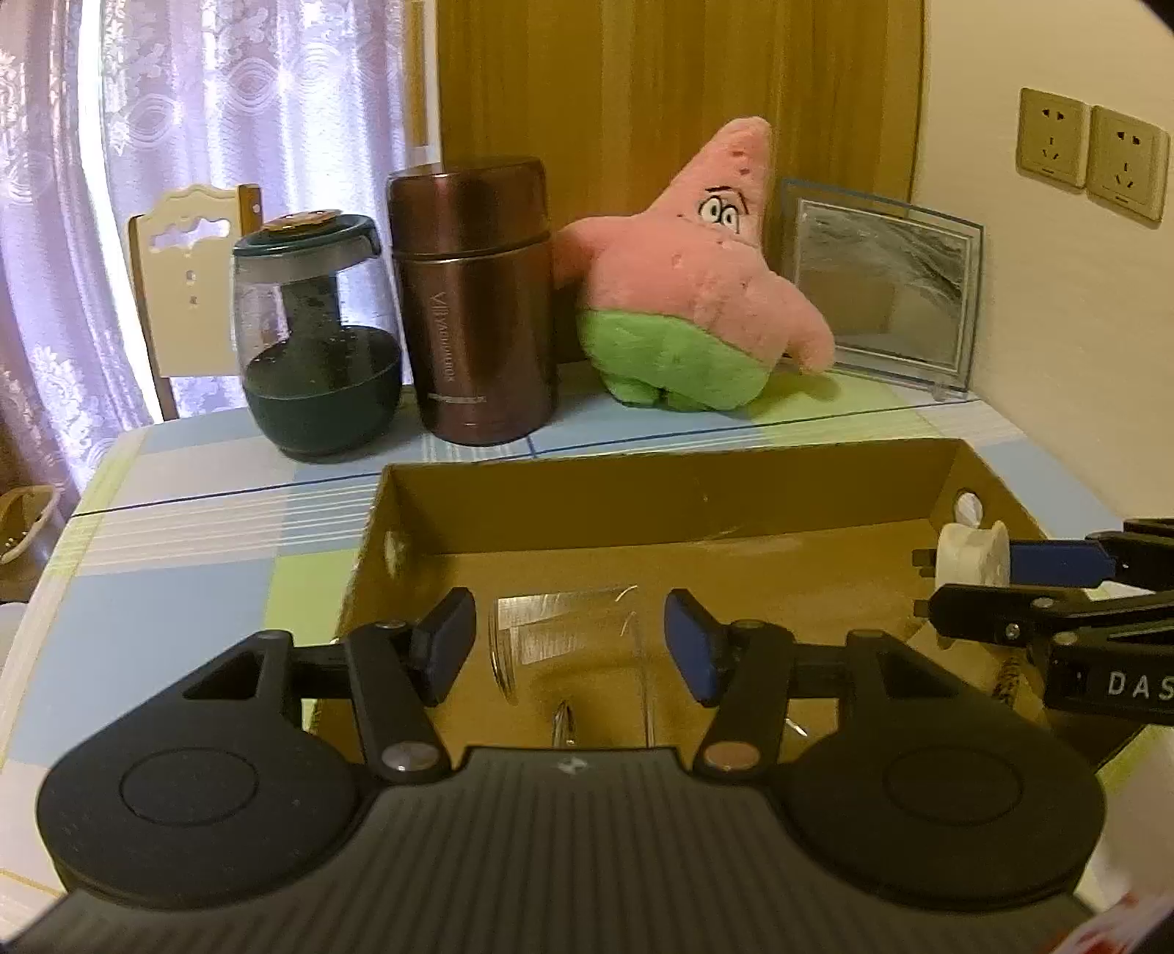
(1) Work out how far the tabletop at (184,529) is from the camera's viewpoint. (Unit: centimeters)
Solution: 29.9 cm
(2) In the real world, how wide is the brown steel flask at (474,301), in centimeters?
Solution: 10.5 cm
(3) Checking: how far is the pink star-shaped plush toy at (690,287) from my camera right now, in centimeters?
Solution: 34.6 cm
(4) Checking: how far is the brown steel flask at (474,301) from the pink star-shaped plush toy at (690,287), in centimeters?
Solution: 14.3 cm
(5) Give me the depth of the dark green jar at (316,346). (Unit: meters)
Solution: 0.343 m
